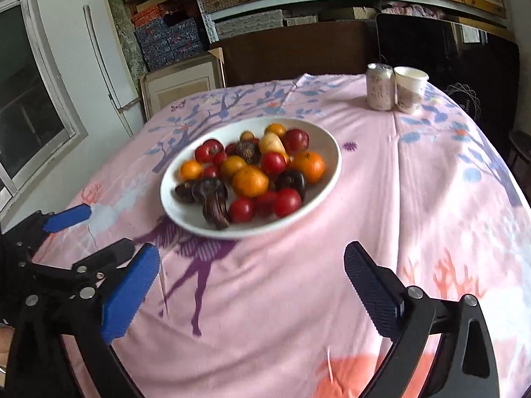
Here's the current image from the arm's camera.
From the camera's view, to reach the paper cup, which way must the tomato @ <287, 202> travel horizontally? right
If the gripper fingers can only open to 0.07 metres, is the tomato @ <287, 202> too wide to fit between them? No.
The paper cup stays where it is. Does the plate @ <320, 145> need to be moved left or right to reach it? right
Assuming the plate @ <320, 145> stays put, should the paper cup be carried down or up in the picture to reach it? down
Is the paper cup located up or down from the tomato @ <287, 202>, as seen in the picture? up
